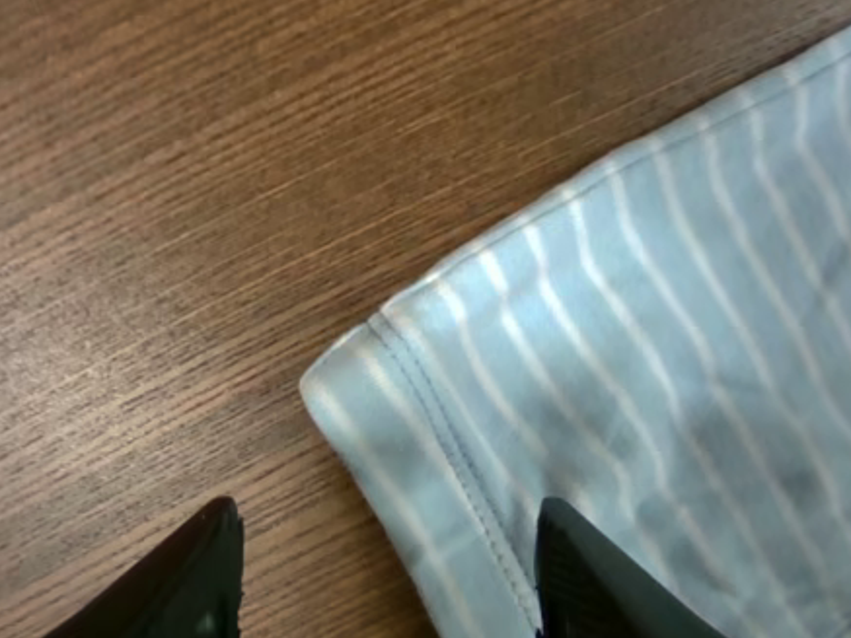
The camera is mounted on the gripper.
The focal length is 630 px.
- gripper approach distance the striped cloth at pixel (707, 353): 4 cm
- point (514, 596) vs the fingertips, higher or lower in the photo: lower
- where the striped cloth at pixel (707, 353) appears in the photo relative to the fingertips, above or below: above
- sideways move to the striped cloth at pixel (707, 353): right 7 cm
